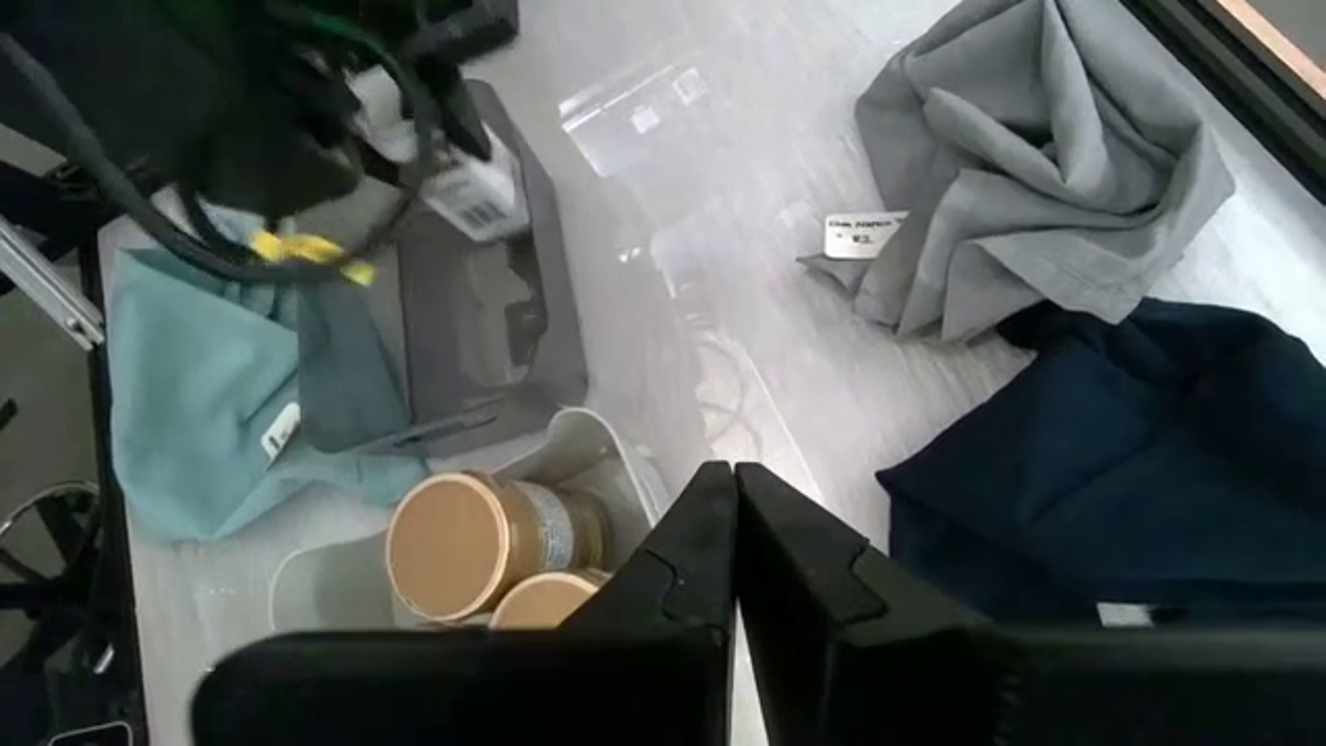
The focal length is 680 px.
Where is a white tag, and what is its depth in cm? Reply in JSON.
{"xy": [858, 231], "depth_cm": 36.4}
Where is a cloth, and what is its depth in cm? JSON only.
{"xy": [1043, 152], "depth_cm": 29.5}
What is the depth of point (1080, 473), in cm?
28.2
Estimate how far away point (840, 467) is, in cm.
34.6
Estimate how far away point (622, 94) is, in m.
0.452
